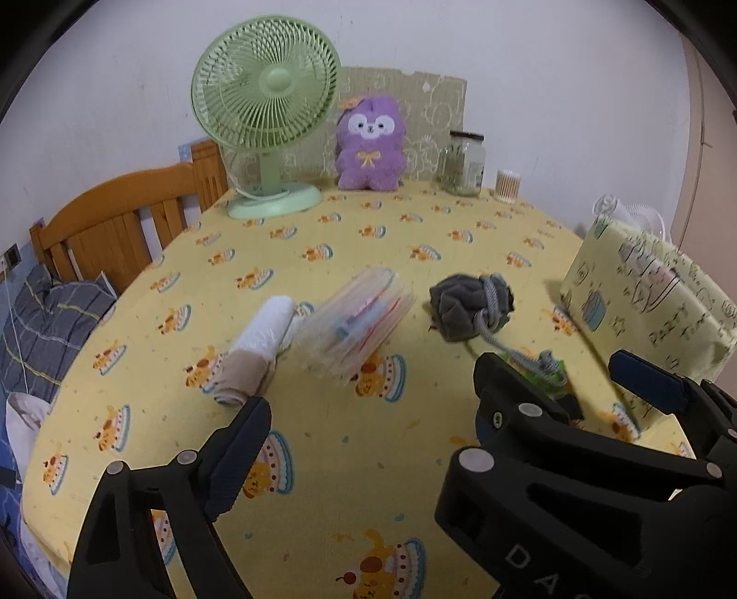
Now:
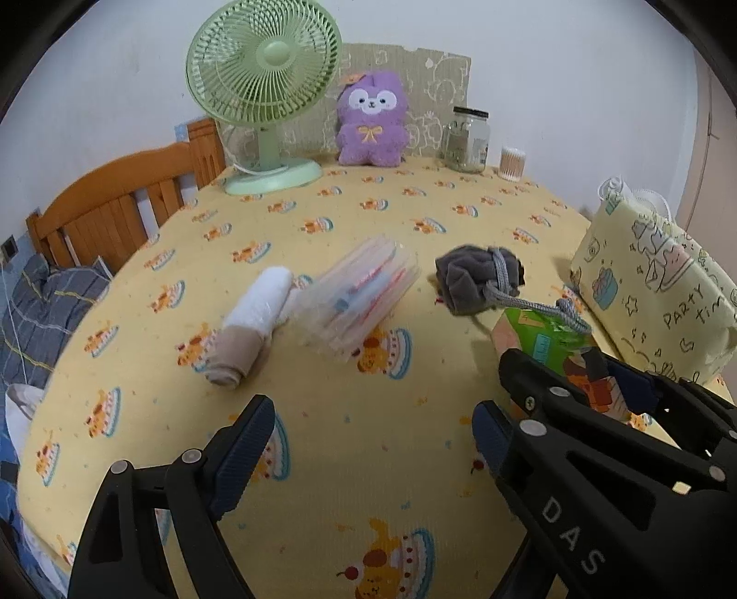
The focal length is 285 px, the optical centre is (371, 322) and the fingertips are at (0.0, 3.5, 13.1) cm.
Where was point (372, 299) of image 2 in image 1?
[370, 327]
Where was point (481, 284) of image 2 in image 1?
[472, 312]
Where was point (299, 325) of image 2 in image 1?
[301, 351]
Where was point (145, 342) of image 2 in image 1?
[153, 363]
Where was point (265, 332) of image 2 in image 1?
[269, 357]
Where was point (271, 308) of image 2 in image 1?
[275, 334]
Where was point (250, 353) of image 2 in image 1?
[255, 376]
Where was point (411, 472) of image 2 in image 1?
[404, 487]
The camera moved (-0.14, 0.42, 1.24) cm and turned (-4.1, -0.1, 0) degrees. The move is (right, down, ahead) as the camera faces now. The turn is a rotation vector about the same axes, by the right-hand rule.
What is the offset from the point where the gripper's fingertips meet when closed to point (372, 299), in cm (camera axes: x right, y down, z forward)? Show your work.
Same point in image 1: (370, 327)
Lens distortion: small
With the camera's turn undone = (370, 327) rotated by (4.1, 0.1, 0) degrees = (370, 307)
Disparity in y = 307 − 299 = 8 px, too small to triangulate
Depth ≈ 17.4 cm
Right of the camera = (x − centre x) × depth ÷ focal length = (372 − 371) × 17.4 ÷ 285 = 0.1 cm
Down from the camera = (y − centre y) × depth ÷ focal length = (299 − 322) × 17.4 ÷ 285 = -1.4 cm
Offset = (right, down, depth) − fingertips = (0.1, -1.4, 17.4) − (0.0, 3.5, 13.1) = (0.1, -4.9, 4.3) cm
Between the fingers? no
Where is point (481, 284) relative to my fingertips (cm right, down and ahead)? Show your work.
Same point in image 1: (472, 312)
Lens distortion: small
With the camera's turn undone = (472, 312) rotated by (4.1, 0.1, 0) degrees = (473, 291)
Disparity in x = 473 − 481 = -8 px, too small to triangulate
Depth ≈ 17.2 cm
Right of the camera ≈ 7.0 cm
Down from the camera ≈ -2.4 cm
Offset = (right, down, depth) − fingertips = (7.0, -2.4, 17.2) − (0.0, 3.5, 13.1) = (7.0, -5.9, 4.1) cm
Between the fingers? no
